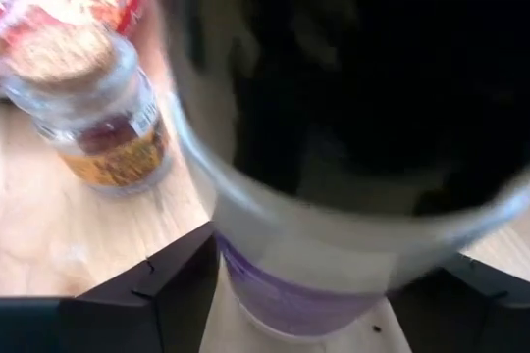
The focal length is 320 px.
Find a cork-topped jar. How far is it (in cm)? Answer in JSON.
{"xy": [77, 82], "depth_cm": 9.2}
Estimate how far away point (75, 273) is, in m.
0.120
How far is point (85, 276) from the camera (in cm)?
12.0
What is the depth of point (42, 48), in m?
0.095
